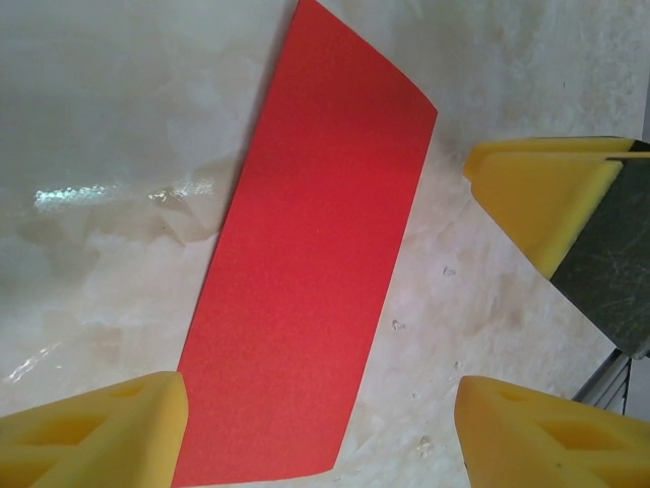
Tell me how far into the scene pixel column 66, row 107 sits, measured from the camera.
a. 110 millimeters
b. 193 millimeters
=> a.
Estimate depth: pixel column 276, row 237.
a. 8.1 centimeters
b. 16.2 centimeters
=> b.
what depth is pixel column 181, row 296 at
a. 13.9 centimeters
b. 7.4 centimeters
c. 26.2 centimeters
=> a.
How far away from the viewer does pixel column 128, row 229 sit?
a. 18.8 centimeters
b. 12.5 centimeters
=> b.
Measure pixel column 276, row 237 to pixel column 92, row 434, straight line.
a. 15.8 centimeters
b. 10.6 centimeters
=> b.
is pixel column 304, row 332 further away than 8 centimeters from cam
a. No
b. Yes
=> b.
